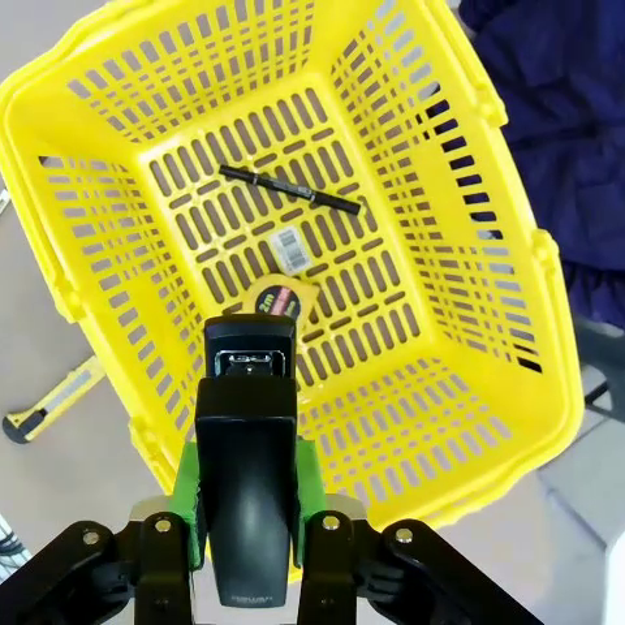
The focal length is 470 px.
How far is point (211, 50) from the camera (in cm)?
27.5
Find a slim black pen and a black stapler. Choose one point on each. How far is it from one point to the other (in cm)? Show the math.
Slim black pen: pixel (291, 188), depth: about 38.8 cm
Black stapler: pixel (246, 475), depth: about 11.5 cm
Offset across the image: about 15.9 cm
Depth offset = 38.8 - 11.5 = 27.3 cm
Total distance = sqrt(offset across the image^2 + depth offset^2) = sqrt(15.9^2 + 27.3^2) = 31.6 cm
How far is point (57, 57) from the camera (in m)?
0.213
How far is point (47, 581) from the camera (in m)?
0.082
